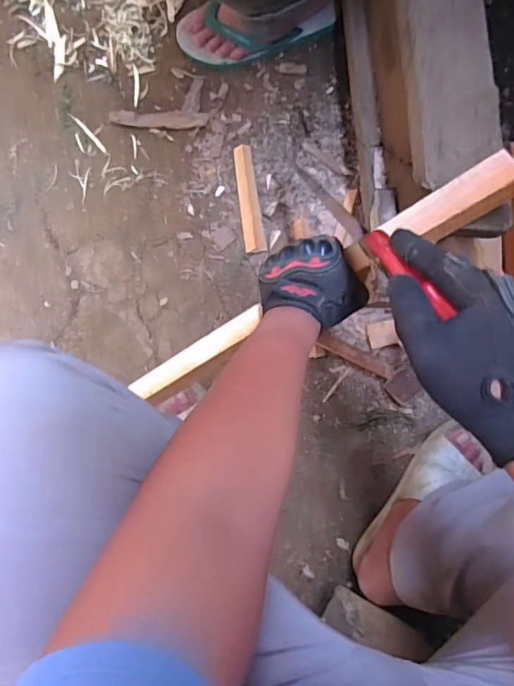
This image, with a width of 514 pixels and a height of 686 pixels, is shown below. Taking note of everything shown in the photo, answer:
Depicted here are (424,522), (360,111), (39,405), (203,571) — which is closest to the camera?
(203,571)

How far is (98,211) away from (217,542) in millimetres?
698

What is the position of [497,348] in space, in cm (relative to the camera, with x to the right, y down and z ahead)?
(15.0, 0.3, 30.1)

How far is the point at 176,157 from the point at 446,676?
79.2cm

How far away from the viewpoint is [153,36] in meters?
0.82

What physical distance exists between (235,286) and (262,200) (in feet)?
0.49

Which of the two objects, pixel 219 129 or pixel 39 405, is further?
pixel 219 129

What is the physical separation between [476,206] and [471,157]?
9.4 centimetres

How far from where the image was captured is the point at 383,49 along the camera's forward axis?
2.225ft

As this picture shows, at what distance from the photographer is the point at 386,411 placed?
0.75m

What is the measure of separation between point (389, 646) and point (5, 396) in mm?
562

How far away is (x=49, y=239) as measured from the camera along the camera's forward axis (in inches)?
33.37

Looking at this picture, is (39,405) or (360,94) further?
(360,94)

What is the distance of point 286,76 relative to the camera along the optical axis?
810 millimetres

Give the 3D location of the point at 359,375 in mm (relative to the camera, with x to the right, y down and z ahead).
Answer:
(163, 52, 766)

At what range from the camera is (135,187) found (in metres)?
0.83

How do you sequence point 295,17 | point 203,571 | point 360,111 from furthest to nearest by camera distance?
point 295,17, point 360,111, point 203,571

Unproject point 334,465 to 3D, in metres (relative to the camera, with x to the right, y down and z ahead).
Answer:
(0.122, 0.193, 0.757)

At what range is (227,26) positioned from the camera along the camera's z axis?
0.77 meters

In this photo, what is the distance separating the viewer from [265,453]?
33.9 centimetres

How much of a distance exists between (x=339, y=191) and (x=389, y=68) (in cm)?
18.8

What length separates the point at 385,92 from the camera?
69.0cm

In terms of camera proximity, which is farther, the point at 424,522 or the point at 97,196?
the point at 97,196
